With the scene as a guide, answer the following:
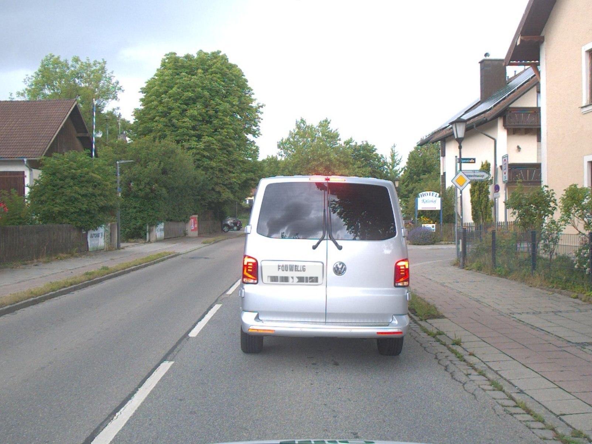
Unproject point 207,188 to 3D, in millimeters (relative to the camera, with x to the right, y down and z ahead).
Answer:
(-6748, -2442, 45407)

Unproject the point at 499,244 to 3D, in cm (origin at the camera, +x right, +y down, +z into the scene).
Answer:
(599, 61, 1762)

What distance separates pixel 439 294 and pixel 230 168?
1441 inches

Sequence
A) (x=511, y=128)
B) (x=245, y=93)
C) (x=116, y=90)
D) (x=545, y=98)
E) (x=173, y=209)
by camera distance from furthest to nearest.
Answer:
(x=245, y=93) > (x=116, y=90) > (x=173, y=209) > (x=511, y=128) > (x=545, y=98)

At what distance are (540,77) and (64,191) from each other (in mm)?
16372

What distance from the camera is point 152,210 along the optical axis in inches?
1336

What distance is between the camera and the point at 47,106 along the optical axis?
4035 cm

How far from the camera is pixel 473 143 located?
3933cm

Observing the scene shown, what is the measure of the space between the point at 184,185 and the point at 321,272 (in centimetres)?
3367

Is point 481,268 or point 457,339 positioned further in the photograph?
point 481,268

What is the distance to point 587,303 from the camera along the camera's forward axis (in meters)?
9.89

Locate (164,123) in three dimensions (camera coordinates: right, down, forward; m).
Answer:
(-10.02, -7.15, 45.49)

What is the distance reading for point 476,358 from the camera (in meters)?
6.68

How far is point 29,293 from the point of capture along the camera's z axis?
10911 millimetres

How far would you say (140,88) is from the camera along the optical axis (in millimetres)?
50003

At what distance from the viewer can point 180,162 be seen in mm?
34161

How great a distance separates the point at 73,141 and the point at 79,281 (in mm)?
32028

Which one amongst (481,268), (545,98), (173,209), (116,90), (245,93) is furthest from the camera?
(245,93)

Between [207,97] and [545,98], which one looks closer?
[545,98]

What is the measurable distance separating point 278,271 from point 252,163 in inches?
1679

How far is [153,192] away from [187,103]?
14.1m

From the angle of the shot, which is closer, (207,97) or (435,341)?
(435,341)

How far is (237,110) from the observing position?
49.4m
